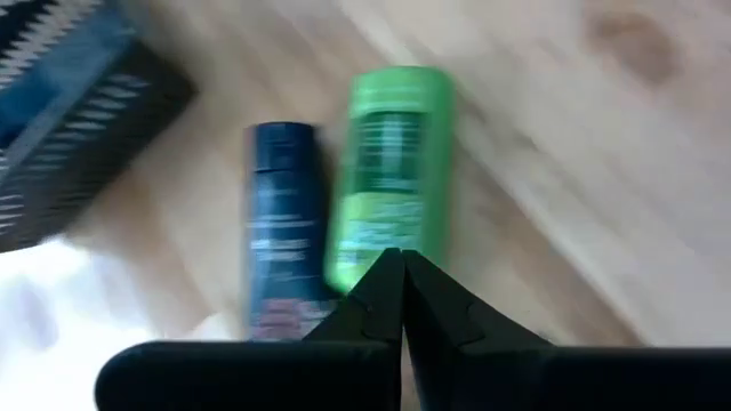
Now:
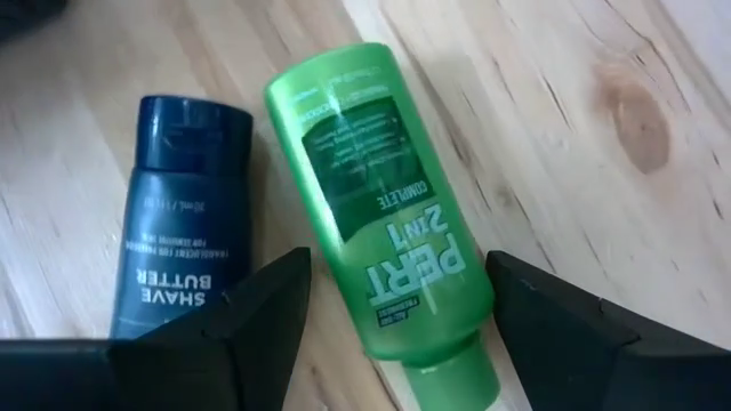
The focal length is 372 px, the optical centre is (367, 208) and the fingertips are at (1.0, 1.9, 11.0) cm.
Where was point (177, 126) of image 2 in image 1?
[271, 141]
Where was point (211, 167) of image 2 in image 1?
[295, 165]
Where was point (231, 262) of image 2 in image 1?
[317, 227]
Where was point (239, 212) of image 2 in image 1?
[318, 193]
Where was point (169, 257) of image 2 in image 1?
[280, 228]
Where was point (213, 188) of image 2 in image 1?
[298, 178]
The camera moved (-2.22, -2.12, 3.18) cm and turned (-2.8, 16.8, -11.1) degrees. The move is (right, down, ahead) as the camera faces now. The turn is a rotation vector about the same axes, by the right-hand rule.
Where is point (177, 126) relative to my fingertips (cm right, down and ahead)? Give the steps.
Match in image 1: (271, 141)
Lens distortion: small
Corrected for the turn = (271, 141) rotated by (2.8, -16.8, 11.1) degrees = (160, 81)
Disparity in y = 81 - 126 = -45 px
Pixels from centre = 81 - 208 = -127 px
Depth = (focal length * move down - pixels from centre * move ahead) / disparity = (372 * (-2.12) - (-127) * 3.18) / (-45) = (-788.64 - (-403.86)) / (-45) = -384.78 / (-45) = 8.6 cm
Right of the camera = (x - centre x) * depth / focal length = (177 - 367) * 8.6 / 372 = -4.4 cm
Down from the camera = (y - centre y) * depth / focal length = (126 - 208) * 8.6 / 372 = -1.9 cm
From the fingertips = (right, down, depth) - fingertips = (-4.4, -1.9, 8.6) - (1.0, 1.9, 11.0) = (-5.4, -3.8, -2.4) cm
Is that point where the fingertips would close? no
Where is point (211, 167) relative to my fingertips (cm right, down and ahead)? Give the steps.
Match in image 1: (295, 165)
Lens distortion: small
Corrected for the turn = (295, 165) rotated by (2.8, -16.8, 11.1) degrees = (184, 115)
Disparity in y = 115 - 167 = -52 px
Pixels from centre = 115 - 208 = -93 px
Depth = (focal length * move down - pixels from centre * move ahead) / disparity = (372 * (-2.12) - (-93) * 3.18) / (-52) = (-788.64 - (-295.74)) / (-52) = -492.9 / (-52) = 9.5 cm
Right of the camera = (x - centre x) * depth / focal length = (211 - 367) * 9.5 / 372 = -4.0 cm
Down from the camera = (y - centre y) * depth / focal length = (167 - 208) * 9.5 / 372 = -1.0 cm
From the fingertips = (right, down, depth) - fingertips = (-4.0, -1.0, 9.5) - (1.0, 1.9, 11.0) = (-5.0, -2.9, -1.5) cm
Is that point where the fingertips would close? no
